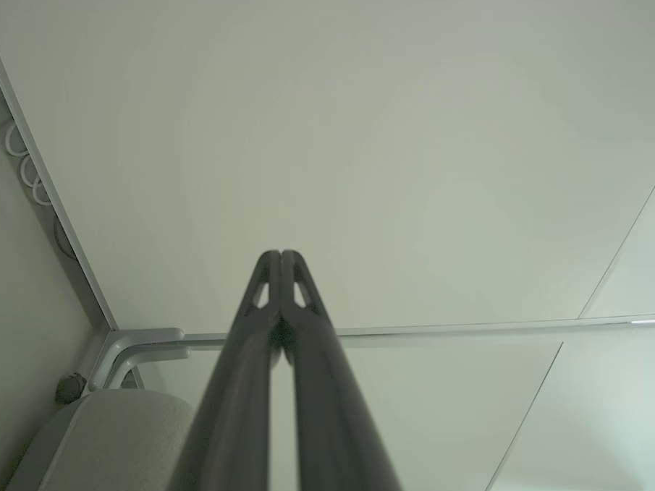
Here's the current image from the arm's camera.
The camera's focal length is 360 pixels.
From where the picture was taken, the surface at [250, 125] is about 59 centimetres away.
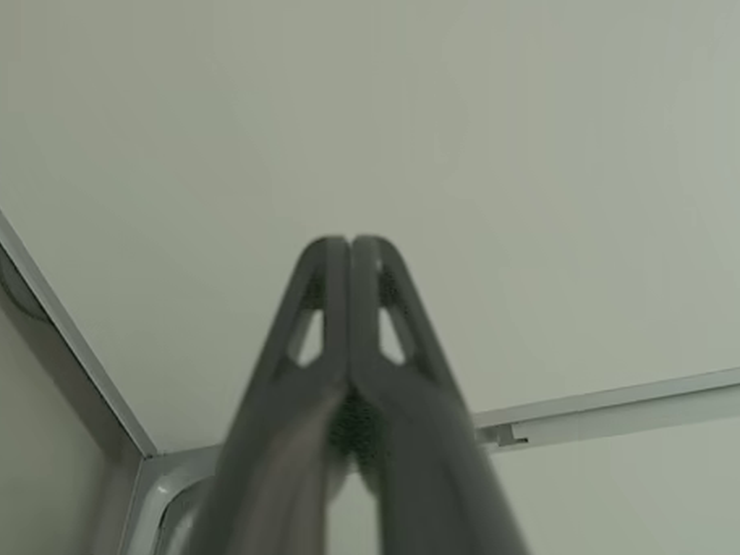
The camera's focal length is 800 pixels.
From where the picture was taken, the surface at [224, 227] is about 76 centimetres away.
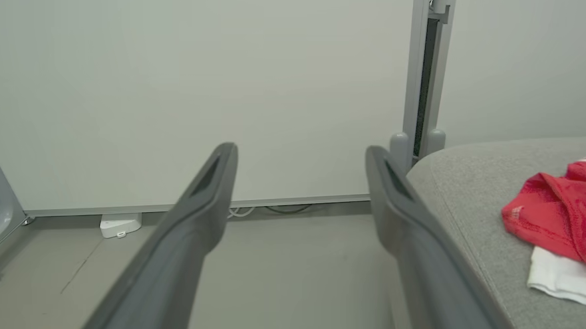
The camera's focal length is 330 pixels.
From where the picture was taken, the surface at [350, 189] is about 79 centimetres away.
